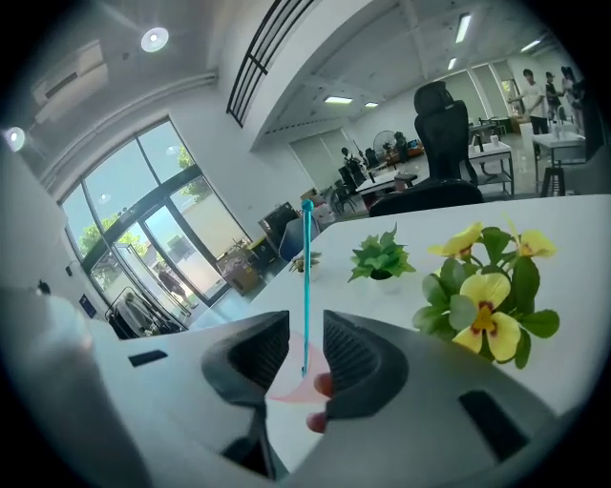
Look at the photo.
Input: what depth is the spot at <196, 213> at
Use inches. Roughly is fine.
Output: The spot at <196, 213> has a depth from the camera of 97 inches.
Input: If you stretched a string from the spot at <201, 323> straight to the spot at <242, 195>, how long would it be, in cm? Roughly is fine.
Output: The distance of the spot at <201, 323> from the spot at <242, 195> is about 268 centimetres.
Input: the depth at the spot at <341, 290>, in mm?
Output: From the lens, the spot at <341, 290> is about 309 millimetres away.
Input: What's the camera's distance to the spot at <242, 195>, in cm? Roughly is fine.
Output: The depth of the spot at <242, 195> is 281 centimetres.
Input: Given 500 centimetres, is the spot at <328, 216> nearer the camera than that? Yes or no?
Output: yes
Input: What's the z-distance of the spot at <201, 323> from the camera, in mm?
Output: The spot at <201, 323> lies at roughly 2164 millimetres from the camera.
